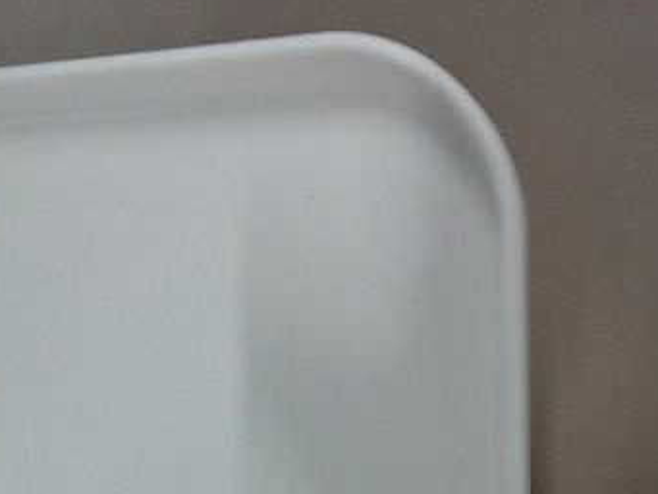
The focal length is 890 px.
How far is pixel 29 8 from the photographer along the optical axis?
0.383 meters

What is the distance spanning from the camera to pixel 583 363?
26.2 centimetres

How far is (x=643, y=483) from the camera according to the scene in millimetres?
251

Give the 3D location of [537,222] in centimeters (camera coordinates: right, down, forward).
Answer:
(6.4, -0.7, 27.1)

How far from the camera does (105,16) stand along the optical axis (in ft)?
1.192

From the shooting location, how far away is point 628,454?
25.4cm

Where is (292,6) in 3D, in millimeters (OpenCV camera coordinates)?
(-13, -85, 321)

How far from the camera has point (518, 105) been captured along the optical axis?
277 millimetres

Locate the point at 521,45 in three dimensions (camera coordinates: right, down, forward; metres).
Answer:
(0.061, -0.064, 0.278)

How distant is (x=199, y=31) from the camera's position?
0.340 m

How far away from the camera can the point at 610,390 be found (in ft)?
0.844

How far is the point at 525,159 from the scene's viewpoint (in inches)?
10.83
